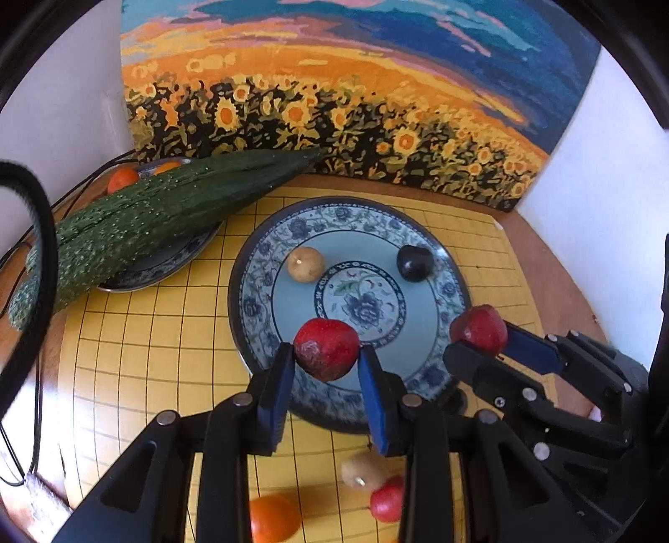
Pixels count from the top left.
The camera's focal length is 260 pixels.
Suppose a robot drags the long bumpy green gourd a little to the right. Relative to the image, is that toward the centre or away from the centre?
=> toward the centre
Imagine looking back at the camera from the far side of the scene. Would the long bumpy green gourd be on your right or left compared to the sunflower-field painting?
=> right
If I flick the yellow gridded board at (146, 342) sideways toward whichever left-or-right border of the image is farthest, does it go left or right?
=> right
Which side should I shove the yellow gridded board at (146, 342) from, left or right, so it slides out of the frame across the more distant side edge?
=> left
